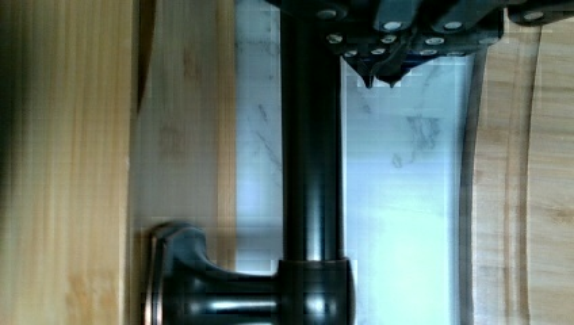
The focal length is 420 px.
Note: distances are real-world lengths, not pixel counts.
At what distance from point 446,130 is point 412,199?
1.43 inches

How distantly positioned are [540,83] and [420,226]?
0.286 feet

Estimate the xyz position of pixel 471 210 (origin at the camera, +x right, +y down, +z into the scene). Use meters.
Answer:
(0.082, 0.024, 0.192)

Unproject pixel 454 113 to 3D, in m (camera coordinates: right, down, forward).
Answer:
(0.076, -0.021, 0.199)

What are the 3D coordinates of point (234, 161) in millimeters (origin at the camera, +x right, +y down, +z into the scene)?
(-29, 2, 208)

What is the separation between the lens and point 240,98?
0.21 meters

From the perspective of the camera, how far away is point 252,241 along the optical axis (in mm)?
205

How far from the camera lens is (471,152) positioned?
19.5 cm

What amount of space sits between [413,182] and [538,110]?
6.6cm

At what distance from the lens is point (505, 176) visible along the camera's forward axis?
7.56 inches

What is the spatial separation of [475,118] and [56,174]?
0.17 metres

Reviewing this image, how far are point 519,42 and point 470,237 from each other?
9.5cm

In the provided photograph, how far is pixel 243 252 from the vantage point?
206 mm

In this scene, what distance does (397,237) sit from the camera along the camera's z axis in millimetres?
199

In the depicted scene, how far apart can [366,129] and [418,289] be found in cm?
7.9

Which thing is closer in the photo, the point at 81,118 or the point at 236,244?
the point at 81,118

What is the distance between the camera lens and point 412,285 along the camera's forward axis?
0.20 m

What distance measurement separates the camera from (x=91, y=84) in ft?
0.34

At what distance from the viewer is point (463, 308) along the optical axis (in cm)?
19.1

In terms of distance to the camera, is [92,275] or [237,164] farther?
[237,164]
